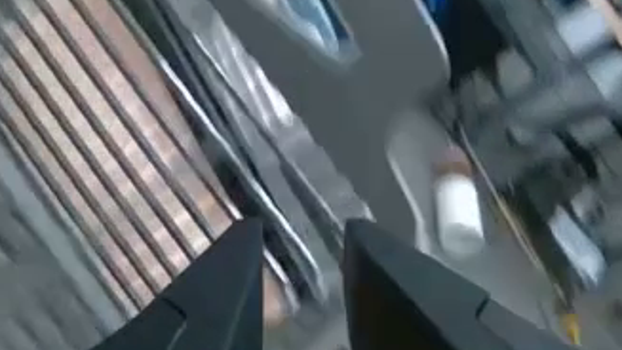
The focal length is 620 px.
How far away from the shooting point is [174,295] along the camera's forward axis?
7.2cm

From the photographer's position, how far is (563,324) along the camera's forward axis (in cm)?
274.8

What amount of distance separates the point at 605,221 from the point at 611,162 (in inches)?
13.03

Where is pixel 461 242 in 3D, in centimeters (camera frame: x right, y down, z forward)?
(55.0, 24.6, 238.5)

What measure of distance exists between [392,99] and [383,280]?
113mm

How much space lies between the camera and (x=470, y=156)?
2.846 meters

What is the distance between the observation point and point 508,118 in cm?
328.5

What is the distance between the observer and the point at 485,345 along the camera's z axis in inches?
2.50

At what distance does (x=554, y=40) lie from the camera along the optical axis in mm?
3033

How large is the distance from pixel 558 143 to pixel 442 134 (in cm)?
85.5

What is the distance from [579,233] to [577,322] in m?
0.513

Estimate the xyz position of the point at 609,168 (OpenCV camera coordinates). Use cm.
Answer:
(154.9, -4.3, 339.9)

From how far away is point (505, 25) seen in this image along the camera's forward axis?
261.9 centimetres

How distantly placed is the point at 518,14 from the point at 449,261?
1.184m

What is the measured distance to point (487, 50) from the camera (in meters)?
2.680

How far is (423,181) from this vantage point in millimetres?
2488

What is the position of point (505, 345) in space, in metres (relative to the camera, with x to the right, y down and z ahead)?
(0.019, 0.017, 0.064)
